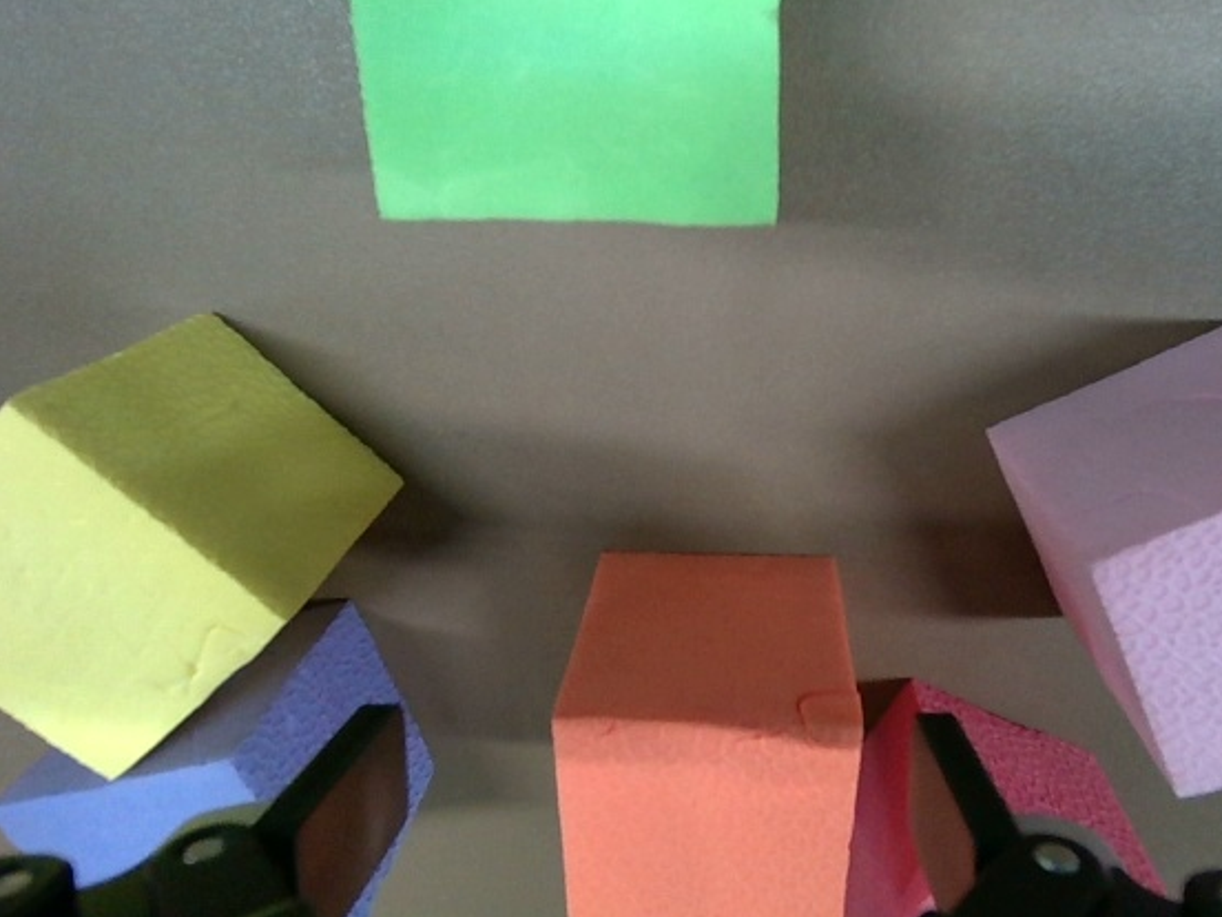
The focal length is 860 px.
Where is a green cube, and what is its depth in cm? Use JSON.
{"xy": [574, 45], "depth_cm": 11.9}
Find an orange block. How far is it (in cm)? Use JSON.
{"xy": [707, 740], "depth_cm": 16.2}
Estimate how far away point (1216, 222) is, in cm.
18.4
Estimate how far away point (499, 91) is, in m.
0.12
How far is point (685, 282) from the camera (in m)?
0.19
